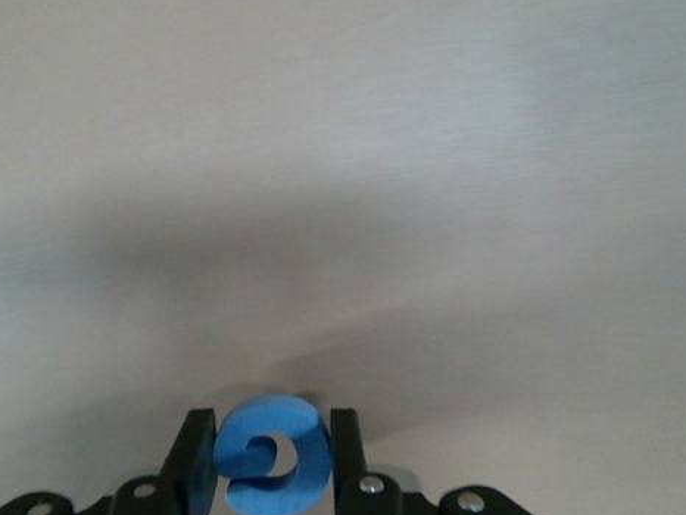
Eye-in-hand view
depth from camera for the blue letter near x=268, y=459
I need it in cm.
around 15.1 centimetres
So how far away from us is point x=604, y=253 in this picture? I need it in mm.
around 180 millimetres
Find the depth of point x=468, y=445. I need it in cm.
around 18.5 centimetres
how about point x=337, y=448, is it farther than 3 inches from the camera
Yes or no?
yes
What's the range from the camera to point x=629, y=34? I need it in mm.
around 173 millimetres
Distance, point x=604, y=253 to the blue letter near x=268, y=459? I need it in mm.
around 118 millimetres
